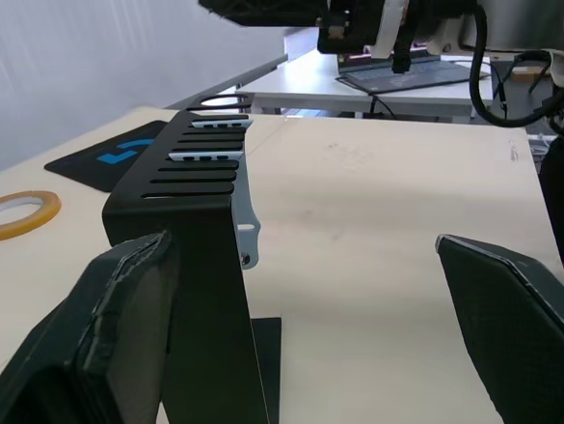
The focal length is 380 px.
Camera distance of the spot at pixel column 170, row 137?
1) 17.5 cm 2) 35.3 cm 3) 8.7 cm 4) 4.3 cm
1

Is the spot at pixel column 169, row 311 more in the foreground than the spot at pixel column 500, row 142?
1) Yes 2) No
1

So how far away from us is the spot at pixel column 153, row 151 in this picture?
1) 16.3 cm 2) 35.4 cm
1

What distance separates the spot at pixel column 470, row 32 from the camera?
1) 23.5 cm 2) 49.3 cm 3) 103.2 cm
1

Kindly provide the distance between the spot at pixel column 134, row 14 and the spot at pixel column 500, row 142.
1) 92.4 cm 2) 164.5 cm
1

